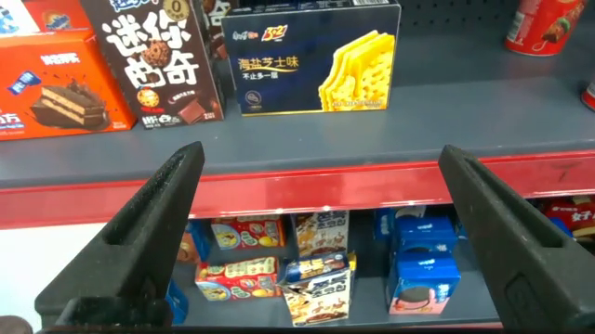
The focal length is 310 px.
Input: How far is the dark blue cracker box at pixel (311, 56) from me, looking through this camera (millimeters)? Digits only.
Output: 289
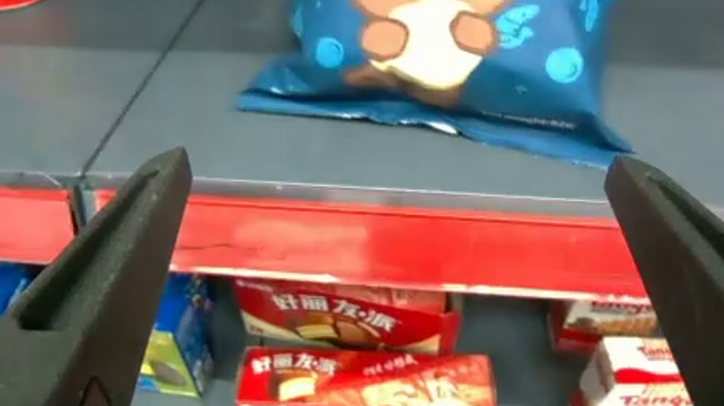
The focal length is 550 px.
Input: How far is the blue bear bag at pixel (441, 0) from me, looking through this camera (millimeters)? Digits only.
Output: 268
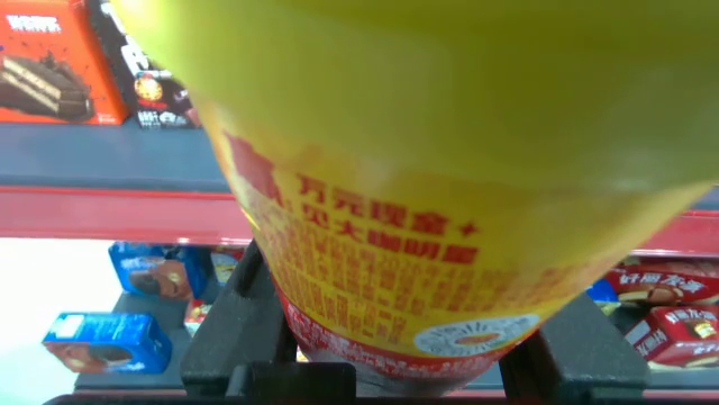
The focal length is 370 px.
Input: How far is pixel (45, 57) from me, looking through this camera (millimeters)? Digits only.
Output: 278
